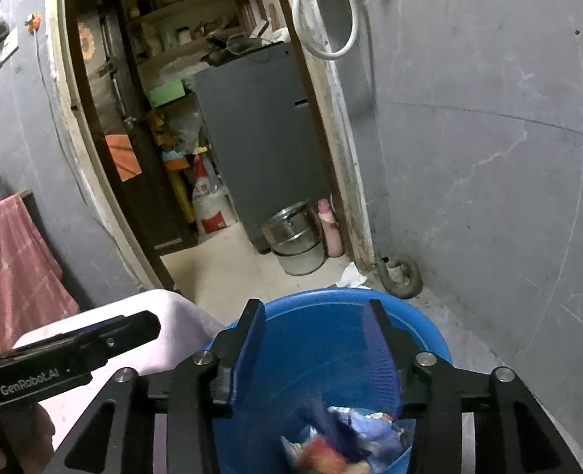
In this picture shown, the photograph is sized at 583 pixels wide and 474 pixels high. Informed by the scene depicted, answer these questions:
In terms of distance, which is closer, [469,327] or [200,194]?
[469,327]

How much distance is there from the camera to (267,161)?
1078mm

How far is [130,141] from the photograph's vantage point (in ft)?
4.10

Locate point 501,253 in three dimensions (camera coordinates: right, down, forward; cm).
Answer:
(41.7, 3.4, 43.2)

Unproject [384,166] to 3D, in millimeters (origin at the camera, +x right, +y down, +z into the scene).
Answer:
(283, -216, 788)

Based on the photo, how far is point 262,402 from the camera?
0.34 metres

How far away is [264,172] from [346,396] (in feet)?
2.93

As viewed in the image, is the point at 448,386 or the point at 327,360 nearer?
the point at 448,386

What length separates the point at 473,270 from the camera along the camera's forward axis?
54.1 centimetres

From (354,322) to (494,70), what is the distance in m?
0.45

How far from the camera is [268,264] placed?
119.1cm

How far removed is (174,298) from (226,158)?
824 millimetres

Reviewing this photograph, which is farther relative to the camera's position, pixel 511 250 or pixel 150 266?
pixel 150 266

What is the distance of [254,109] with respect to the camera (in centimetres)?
98.4

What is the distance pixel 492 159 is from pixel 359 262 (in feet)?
2.11

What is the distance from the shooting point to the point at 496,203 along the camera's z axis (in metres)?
0.41

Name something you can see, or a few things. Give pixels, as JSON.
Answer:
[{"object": "dark blue wrapper", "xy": [335, 428]}]

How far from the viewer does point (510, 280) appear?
42.2 centimetres
